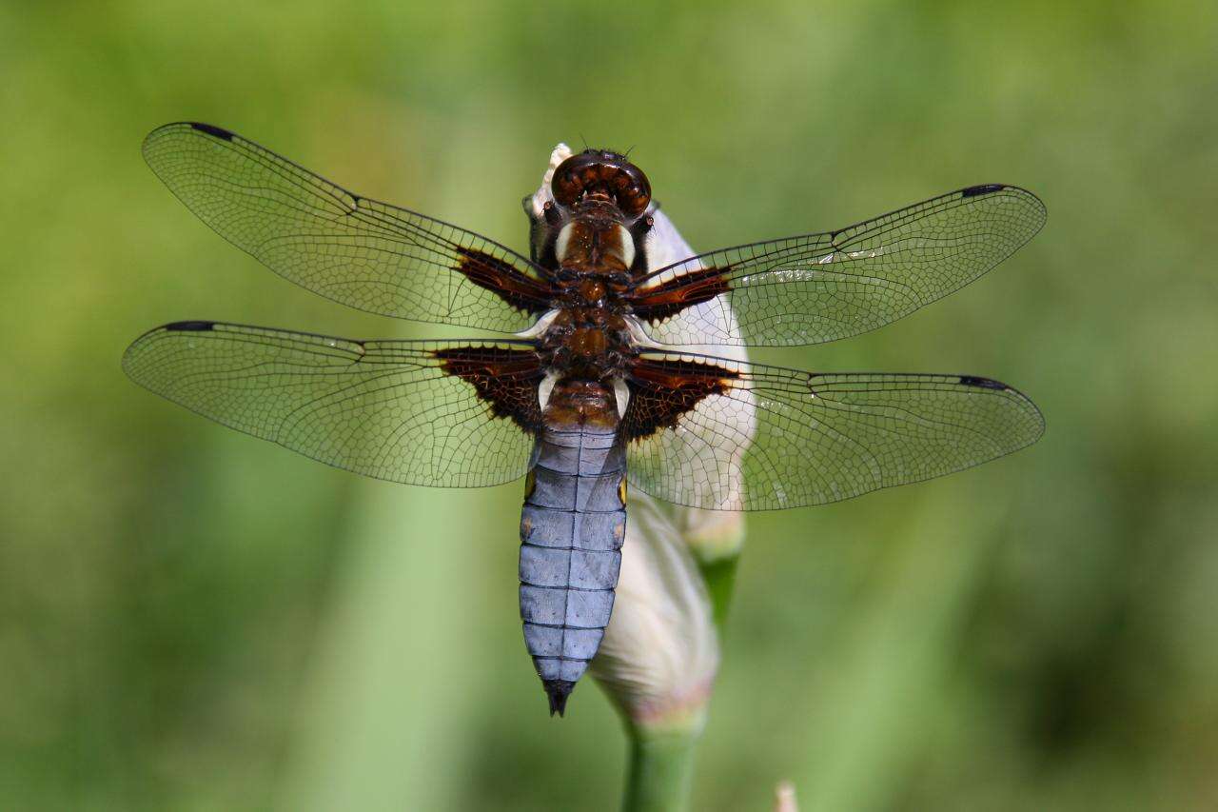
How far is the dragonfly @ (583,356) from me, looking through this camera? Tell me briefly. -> The distance from the camera to the dragonfly @ (583,356) is 13.0 centimetres.
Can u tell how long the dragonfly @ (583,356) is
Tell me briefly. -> In real life, the dragonfly @ (583,356) is about 6.9 centimetres long.
